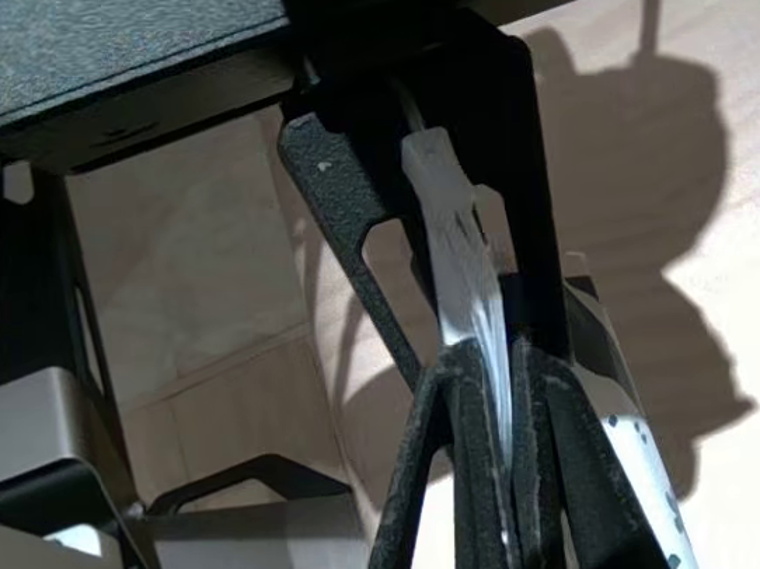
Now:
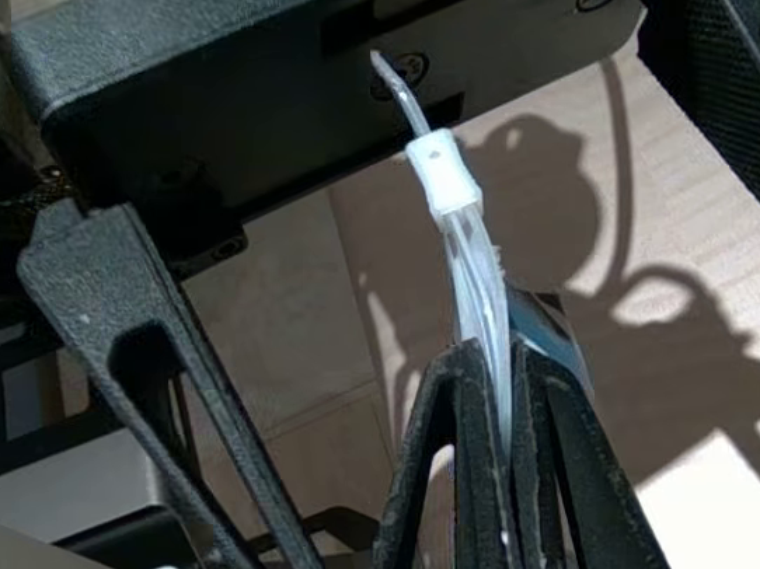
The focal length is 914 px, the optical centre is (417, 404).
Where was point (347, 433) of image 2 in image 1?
[280, 376]
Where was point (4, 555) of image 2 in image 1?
out of view
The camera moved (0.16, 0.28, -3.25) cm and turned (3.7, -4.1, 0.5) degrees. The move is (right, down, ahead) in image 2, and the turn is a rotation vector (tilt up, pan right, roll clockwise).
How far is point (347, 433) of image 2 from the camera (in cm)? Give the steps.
Match in image 1: (280, 376)
Lens distortion: small
Corrected for the turn = (280, 376) rotated by (-3.7, 4.1, -0.5) degrees = (346, 436)
Parallax in y = 436 − 433 = 3 px, too small to triangulate
Depth by eye ≈ 132.4 cm
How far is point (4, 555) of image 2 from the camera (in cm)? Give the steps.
Match in image 1: out of view, so can't triangulate
Depth by eye ≈ 33.0 cm
